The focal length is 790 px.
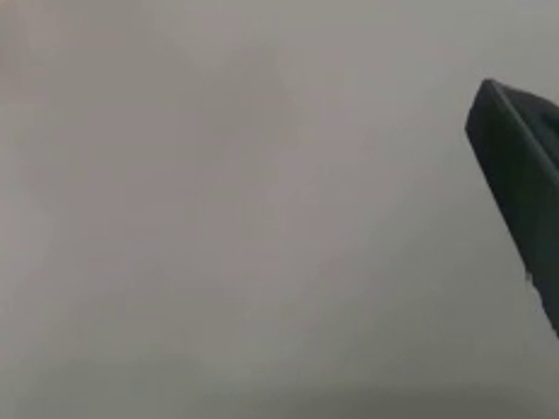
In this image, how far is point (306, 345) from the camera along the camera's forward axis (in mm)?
457

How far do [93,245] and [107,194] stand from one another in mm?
36

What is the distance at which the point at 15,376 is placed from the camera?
1.463 ft

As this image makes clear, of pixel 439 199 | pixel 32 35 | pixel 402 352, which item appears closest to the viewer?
pixel 32 35

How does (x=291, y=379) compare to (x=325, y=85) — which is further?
(x=291, y=379)

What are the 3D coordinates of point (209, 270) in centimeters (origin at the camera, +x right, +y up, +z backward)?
(-3.6, -3.0, -39.9)

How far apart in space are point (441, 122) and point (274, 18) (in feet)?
0.31

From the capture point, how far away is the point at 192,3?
0.29 metres

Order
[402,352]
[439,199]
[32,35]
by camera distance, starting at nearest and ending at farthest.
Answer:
[32,35]
[439,199]
[402,352]

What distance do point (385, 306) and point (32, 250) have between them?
18.7 centimetres

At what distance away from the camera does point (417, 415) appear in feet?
1.73

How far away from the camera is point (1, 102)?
0.31 meters

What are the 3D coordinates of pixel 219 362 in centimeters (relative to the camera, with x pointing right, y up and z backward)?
(-3.6, -8.6, -45.9)

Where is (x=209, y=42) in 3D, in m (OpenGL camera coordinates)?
(-0.027, 0.064, -0.301)

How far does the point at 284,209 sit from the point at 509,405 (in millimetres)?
238

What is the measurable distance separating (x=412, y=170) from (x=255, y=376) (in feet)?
0.56

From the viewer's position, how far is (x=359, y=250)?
0.40 meters

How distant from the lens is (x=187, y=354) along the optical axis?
45.2cm

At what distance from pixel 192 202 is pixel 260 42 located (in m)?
0.09

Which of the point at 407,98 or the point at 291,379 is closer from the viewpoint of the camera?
the point at 407,98

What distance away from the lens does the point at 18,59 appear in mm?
291

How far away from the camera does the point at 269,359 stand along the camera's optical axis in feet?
1.52
